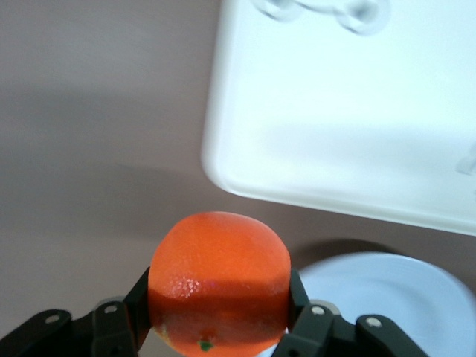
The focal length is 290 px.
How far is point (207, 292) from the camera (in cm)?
11.6
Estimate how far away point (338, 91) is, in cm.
24.8
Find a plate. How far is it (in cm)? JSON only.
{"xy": [405, 289], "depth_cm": 28.4}
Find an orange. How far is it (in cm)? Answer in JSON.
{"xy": [220, 271], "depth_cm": 11.8}
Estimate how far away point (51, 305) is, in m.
0.330
